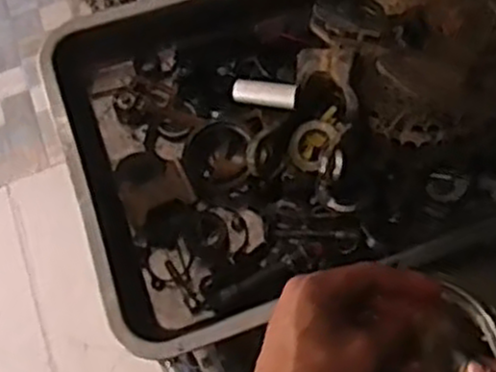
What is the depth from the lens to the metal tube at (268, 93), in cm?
61.6
